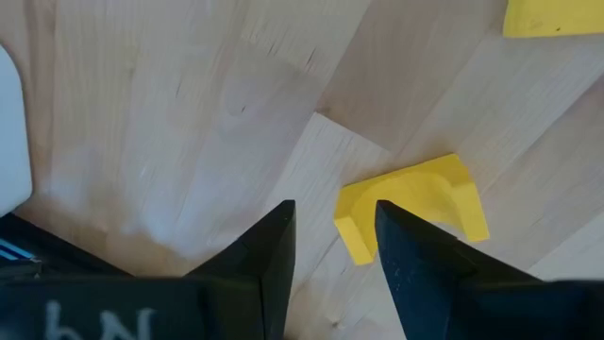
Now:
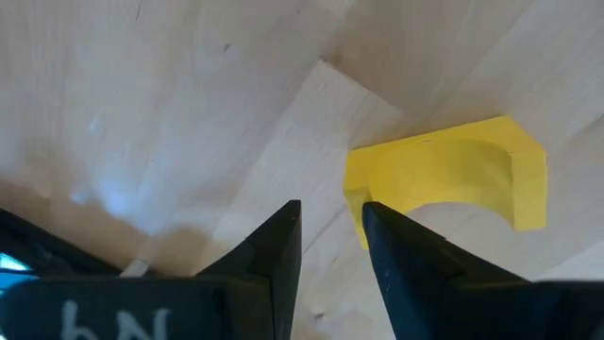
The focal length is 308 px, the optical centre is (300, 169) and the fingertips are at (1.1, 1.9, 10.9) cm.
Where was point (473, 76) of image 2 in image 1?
[427, 122]
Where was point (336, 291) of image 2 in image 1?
[347, 300]
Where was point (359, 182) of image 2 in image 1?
[349, 213]
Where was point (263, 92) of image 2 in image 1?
[272, 139]
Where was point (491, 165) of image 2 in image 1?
[445, 194]
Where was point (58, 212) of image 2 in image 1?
[113, 242]
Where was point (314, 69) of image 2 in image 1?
[311, 119]
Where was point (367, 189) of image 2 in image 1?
[356, 219]
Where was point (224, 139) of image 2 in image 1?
[243, 178]
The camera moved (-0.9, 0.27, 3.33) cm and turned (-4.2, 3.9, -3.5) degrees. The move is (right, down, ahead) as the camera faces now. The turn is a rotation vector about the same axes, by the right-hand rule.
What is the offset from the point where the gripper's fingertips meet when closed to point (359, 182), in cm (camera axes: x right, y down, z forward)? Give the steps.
Same point in image 1: (349, 213)
Lens distortion: small
Corrected for the turn = (349, 213) rotated by (4.2, -3.9, 3.5) degrees = (325, 192)
Parallax in x = 325 - 359 = -34 px
Pixels from centre = 325 - 300 = 25 px
Depth = (focal length * move right - pixels from centre * move ahead) / parallax = (308 * (-0.9) - 25 * 3.33) / (-34) = (-277.2 - 83.25) / (-34) = -360.45 / (-34) = 10.6 cm
Right of the camera = (x - centre x) * depth / focal length = (359 - 300) * 10.6 / 308 = 2.0 cm
Down from the camera = (y - centre y) * depth / focal length = (182 - 169) * 10.6 / 308 = 0.4 cm
Offset = (right, down, depth) - fingertips = (2.0, 0.4, 10.6) - (1.1, 1.9, 10.9) = (0.9, -1.5, -0.3) cm
Between the fingers? maybe
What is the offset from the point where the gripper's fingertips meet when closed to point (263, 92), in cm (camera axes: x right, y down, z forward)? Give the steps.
Same point in image 1: (272, 139)
Lens distortion: small
Corrected for the turn = (272, 139) rotated by (4.2, -3.9, 3.5) degrees = (253, 113)
Parallax in y = 113 - 92 = 21 px
Pixels from centre = 113 - 169 = -56 px
Depth = (focal length * move down - pixels from centre * move ahead) / parallax = (308 * 0.27 - (-56) * 3.33) / 21 = (83.16 - (-186.48)) / 21 = 269.64 / 21 = 12.8 cm
Right of the camera = (x - centre x) * depth / focal length = (263 - 300) * 12.8 / 308 = -1.5 cm
Down from the camera = (y - centre y) * depth / focal length = (92 - 169) * 12.8 / 308 = -3.2 cm
Offset = (right, down, depth) - fingertips = (-1.5, -3.2, 12.8) - (1.1, 1.9, 10.9) = (-2.6, -5.1, 1.9) cm
Between the fingers? no
